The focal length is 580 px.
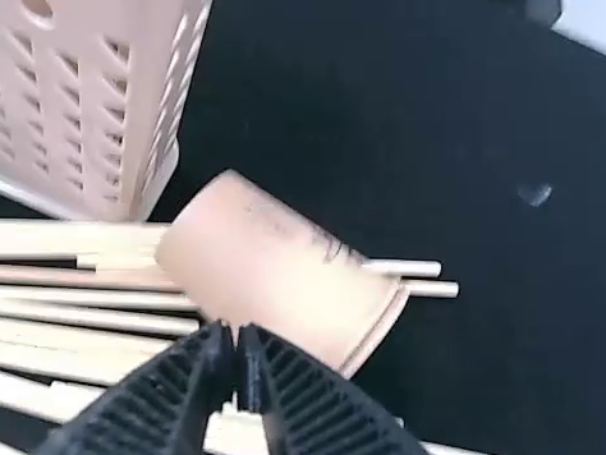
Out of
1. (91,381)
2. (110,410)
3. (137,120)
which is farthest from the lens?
(91,381)

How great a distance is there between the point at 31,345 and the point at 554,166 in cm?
31.1

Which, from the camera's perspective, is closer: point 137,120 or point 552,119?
point 137,120

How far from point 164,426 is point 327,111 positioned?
266 mm

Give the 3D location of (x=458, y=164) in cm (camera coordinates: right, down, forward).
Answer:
(9.2, -3.7, 34.9)

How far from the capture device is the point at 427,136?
35.2cm

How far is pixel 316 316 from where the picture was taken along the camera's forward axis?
0.685 ft

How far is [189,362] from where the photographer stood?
114 millimetres

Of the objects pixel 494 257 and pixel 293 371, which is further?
pixel 494 257

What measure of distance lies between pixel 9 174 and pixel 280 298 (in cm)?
14.8

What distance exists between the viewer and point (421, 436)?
274 millimetres

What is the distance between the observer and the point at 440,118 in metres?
0.36

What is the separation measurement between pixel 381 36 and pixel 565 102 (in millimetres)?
131

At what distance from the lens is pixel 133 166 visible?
8.94 inches

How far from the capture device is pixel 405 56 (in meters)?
0.37

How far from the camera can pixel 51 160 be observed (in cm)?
23.9

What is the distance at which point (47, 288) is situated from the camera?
0.828 feet

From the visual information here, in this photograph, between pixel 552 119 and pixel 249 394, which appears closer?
pixel 249 394

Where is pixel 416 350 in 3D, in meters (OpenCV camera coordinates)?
(0.056, 0.061, 0.291)

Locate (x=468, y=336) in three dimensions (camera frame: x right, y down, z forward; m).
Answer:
(0.085, 0.056, 0.303)

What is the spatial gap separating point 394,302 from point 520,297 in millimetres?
132

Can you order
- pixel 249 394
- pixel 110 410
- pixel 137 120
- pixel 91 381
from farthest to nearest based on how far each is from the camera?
pixel 91 381 > pixel 137 120 > pixel 249 394 > pixel 110 410

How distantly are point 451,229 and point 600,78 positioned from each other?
0.18 m
